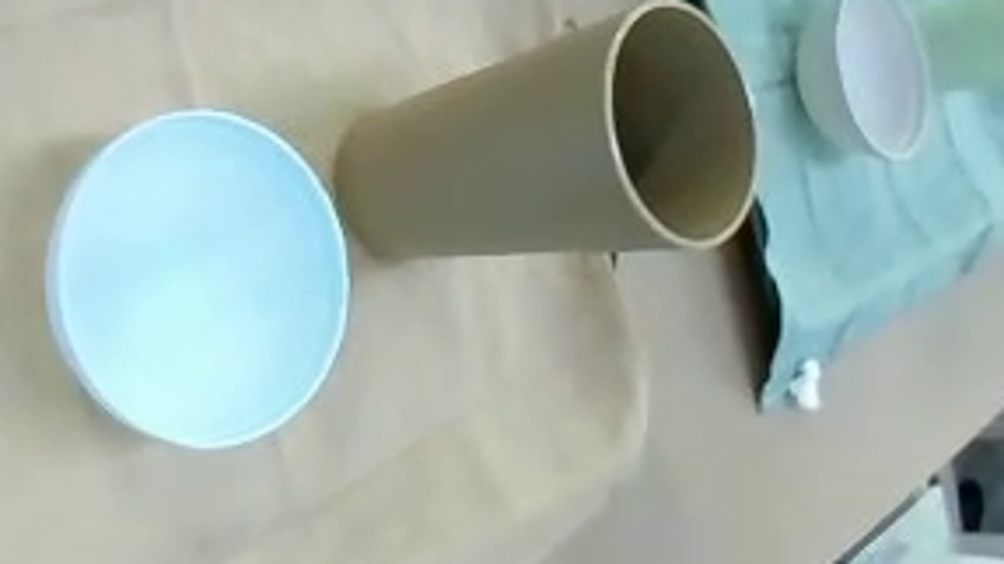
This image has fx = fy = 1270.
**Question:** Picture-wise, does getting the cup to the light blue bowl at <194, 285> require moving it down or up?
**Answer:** down

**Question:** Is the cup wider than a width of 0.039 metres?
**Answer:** yes

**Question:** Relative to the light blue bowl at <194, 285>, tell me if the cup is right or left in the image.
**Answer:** right

